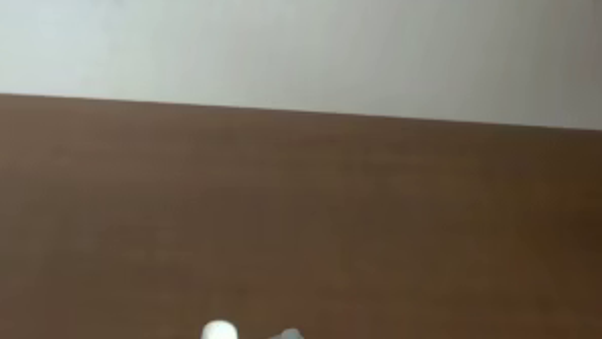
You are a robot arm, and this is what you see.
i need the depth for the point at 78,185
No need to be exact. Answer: 0.47 metres.
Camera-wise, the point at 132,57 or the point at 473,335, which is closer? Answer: The point at 473,335.
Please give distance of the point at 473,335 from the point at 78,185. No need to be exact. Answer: 0.28 metres.
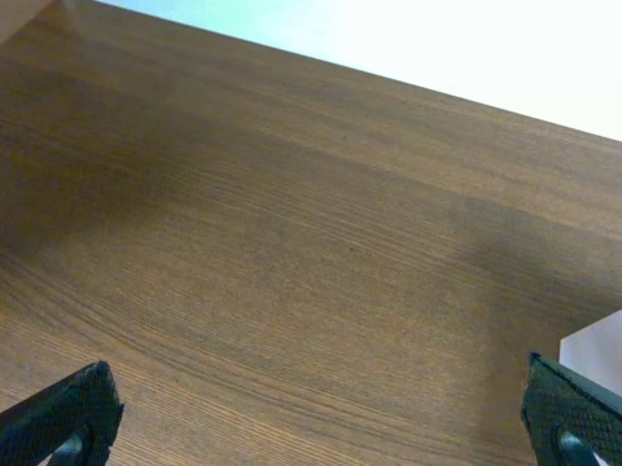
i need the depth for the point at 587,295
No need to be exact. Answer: 0.39 metres.
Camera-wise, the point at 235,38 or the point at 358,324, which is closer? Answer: The point at 358,324.
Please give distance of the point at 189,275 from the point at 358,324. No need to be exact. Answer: 0.16 metres.
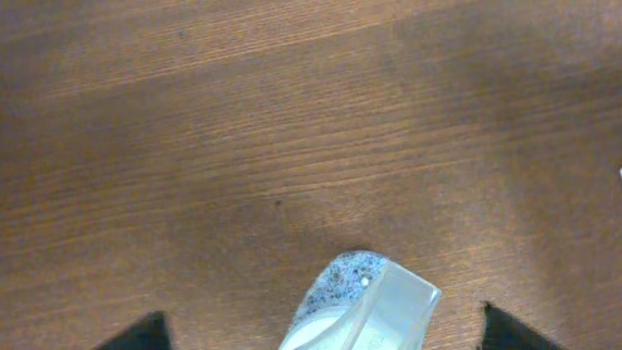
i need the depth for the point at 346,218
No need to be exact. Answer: 0.26 metres.
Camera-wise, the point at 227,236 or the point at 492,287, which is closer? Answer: The point at 492,287.
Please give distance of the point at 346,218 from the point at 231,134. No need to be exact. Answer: 0.10 metres.
